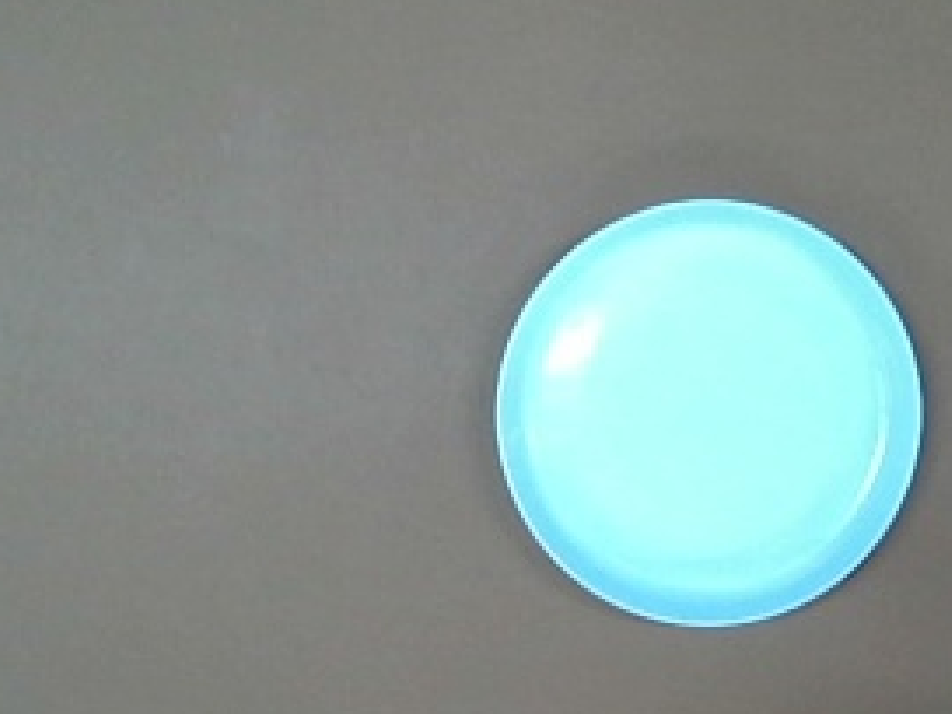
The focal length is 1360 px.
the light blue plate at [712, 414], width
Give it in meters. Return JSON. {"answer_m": 0.19}
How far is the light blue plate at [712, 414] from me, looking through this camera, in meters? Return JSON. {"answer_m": 0.60}
